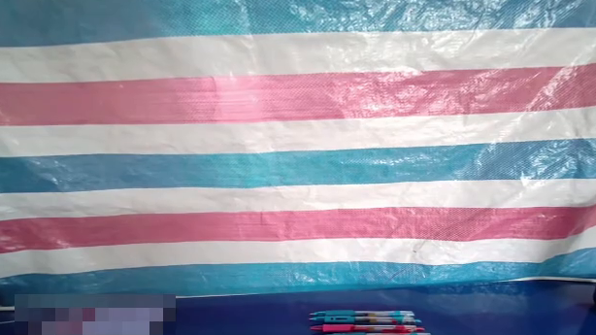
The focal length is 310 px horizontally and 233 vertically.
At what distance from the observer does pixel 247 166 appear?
49.2 centimetres

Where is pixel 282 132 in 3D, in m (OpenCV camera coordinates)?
(-0.020, -0.065, 0.457)

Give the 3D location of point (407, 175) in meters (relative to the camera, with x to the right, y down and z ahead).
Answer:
(0.172, 0.016, 0.473)

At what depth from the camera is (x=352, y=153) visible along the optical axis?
464mm

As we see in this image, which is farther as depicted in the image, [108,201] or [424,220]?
[108,201]

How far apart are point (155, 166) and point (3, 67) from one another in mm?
252

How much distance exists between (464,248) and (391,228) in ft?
0.410

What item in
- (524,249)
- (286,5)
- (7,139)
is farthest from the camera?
(7,139)

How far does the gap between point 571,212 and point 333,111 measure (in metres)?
0.425

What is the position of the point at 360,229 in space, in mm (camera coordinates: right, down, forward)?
(106, 141, 511)

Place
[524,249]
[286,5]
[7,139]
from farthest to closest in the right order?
[7,139]
[524,249]
[286,5]

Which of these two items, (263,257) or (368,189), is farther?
(263,257)

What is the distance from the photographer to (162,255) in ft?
1.856

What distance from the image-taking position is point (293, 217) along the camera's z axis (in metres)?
0.522

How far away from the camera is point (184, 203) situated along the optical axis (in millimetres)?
536

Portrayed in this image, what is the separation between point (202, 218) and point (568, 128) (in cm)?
59.7

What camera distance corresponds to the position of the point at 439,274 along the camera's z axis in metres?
0.478

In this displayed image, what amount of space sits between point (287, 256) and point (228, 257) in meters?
0.106

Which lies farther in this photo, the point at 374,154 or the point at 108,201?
the point at 108,201

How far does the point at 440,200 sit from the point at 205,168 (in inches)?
14.92

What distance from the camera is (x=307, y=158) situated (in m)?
0.470

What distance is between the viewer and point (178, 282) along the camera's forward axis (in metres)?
0.571

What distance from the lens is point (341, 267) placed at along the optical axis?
526 mm
